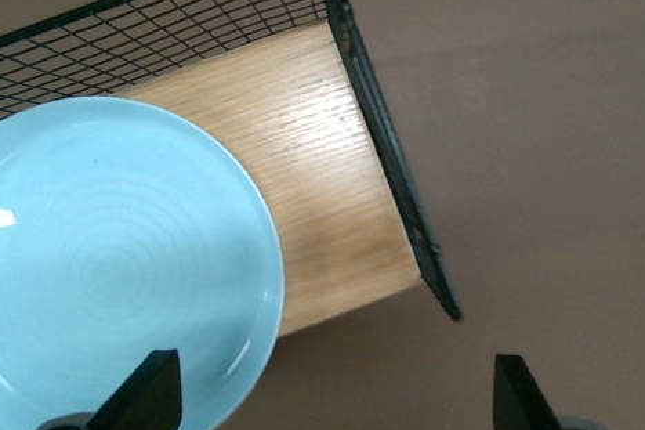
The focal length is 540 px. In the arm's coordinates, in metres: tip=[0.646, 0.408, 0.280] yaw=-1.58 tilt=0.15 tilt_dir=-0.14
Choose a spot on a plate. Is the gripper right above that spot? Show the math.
Plate: at (104, 238)
Spot straight below the gripper: (352, 293)
Gap right in the image ≈ -0.115 m
Gap up in the image ≈ 0.033 m
Image right, in the arm's axes = (cos(yaw), sin(yaw)) = (cos(-1.58), sin(-1.58)) = (-0.009, -1.000)
Image up, in the arm's axes = (-sin(yaw), cos(yaw)) = (1.000, -0.009)
Move = gap right × image right + gap up × image up = -0.115 × (-0.009, -1.000) + 0.033 × (1.000, -0.009) = (0.034, 0.115) m
Goal = tip + move = (0.646, 0.408) + (0.034, 0.115) = (0.680, 0.523) m
Length of the move = √(0.034² + 0.115²) = 0.120 m
Lined up (within 0.02 m)? 0.120 ≥ 0.02, so no
